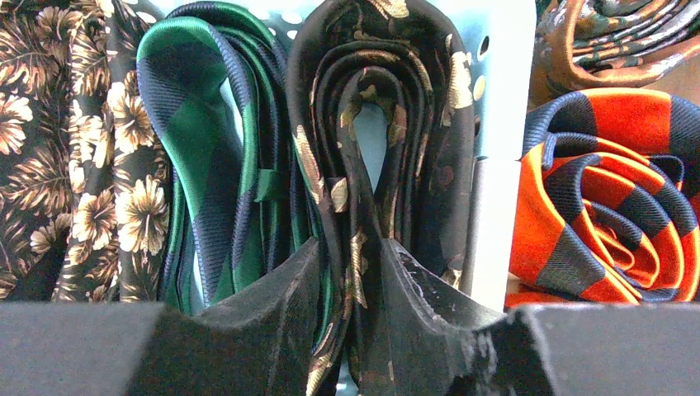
The distance from the camera to pixel 242,271 comes out to 13.6 cm.
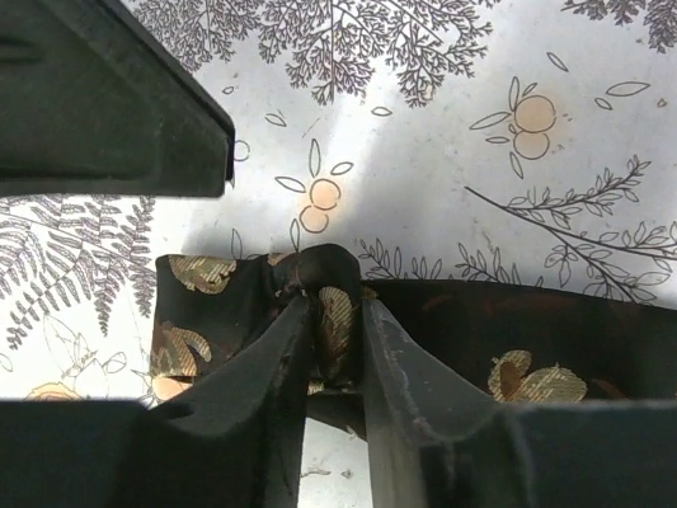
The distance from the camera to pixel 46,325 comes out to 19.9 cm.
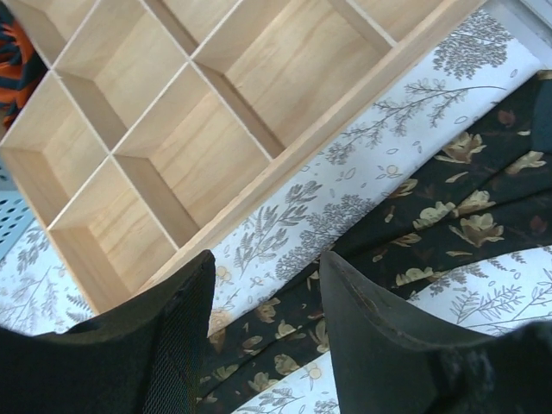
The distance from the camera to pixel 134,172 comes out to 32.8 cm.
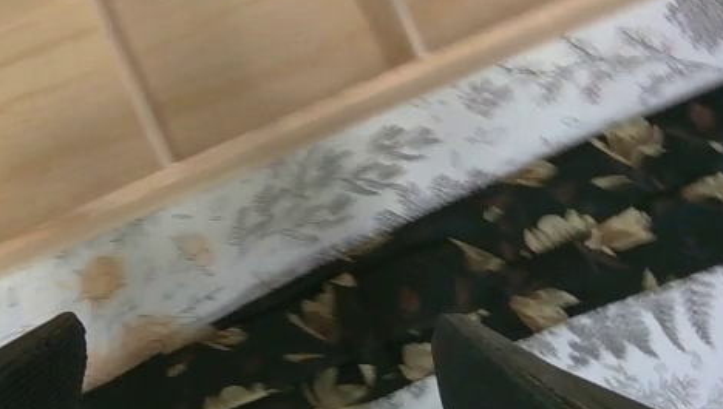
The distance from the camera to pixel 27,283 comes out to 28.8 cm.
